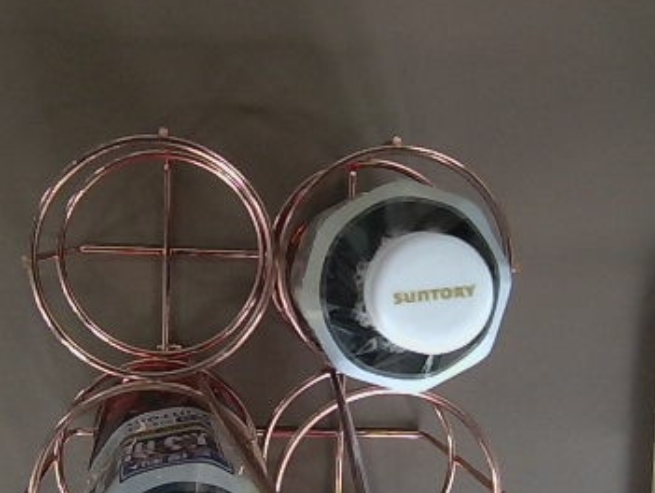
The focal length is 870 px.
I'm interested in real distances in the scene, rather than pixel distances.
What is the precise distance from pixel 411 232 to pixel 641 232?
261 mm

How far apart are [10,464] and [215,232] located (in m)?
0.152

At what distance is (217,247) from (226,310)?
0.031 meters

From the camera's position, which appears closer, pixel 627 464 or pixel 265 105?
pixel 265 105

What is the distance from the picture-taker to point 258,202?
0.413m

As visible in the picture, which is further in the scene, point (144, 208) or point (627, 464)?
point (627, 464)

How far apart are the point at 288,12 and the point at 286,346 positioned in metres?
0.160

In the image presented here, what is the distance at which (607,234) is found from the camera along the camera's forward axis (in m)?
0.448

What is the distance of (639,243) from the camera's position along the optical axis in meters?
0.450

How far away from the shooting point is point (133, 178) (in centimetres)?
41.7

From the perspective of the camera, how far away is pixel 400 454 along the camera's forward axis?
1.433ft

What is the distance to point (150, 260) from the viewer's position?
419 mm

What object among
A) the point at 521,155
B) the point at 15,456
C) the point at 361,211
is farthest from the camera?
the point at 521,155

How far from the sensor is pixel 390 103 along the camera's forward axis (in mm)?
432

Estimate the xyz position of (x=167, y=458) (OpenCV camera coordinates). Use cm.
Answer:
(-5.0, 6.6, 26.5)

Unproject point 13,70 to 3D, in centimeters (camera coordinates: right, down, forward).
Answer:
(-14.7, -8.2, 40.9)

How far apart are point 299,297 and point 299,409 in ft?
0.505

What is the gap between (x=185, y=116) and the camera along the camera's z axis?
1.377 feet

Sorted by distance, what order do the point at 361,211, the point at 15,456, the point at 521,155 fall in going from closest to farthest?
the point at 361,211 → the point at 15,456 → the point at 521,155

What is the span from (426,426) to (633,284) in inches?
5.03

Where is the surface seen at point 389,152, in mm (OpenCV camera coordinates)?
(29, -45, 428)

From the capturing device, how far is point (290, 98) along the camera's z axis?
42.6cm

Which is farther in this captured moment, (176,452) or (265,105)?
(265,105)
